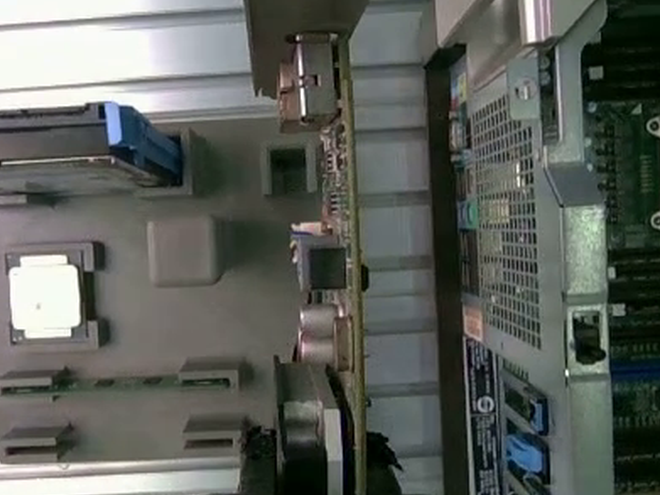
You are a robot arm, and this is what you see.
**Question:** Need depth of the surface at <649, 261> from the camera. Answer in centimeters.
**Answer:** 40.5

**Question:** which is deeper the surface at <544, 326> or the surface at <227, 416>
**Answer:** surface at <227, 416>

**Question:** Taking 25 centimeters as the threshold, is the surface at <434, 29> beyond it from the camera?
**Answer:** yes

**Question:** Determine whether the surface at <488, 68> or the surface at <611, 87> is closer to the camera.
**Answer:** surface at <488, 68>

**Question:** How far back from the lens is the surface at <492, 355> in centimeters?
**Answer:** 40.6

**Question:** Not the pixel distance, the real one: how far is the surface at <488, 68> from the surface at <611, 87> in centimeters?
**Answer:** 10.9

